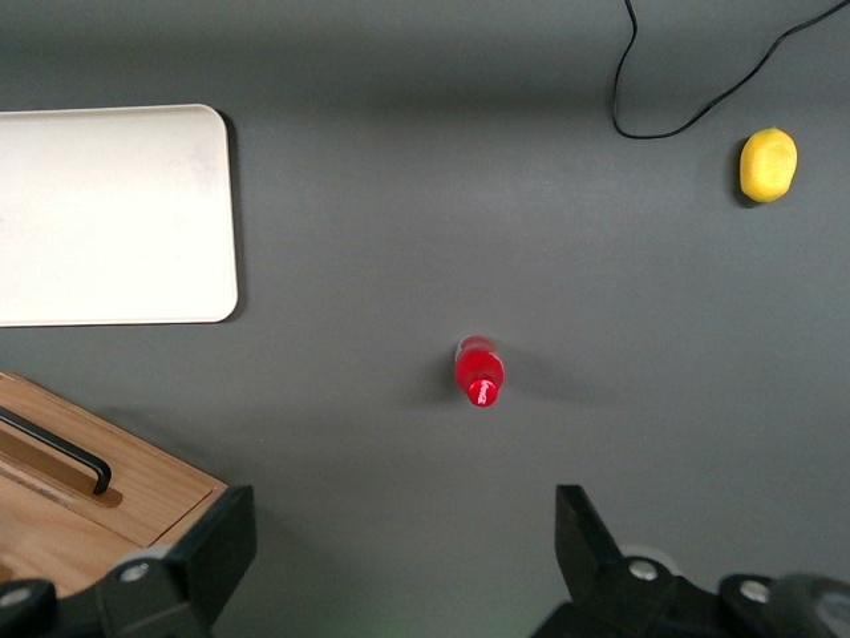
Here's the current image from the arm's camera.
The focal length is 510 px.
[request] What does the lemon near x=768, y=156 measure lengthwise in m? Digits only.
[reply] 0.082
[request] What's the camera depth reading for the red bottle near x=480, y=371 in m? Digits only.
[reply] 0.494
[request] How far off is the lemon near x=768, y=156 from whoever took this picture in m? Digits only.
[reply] 0.573
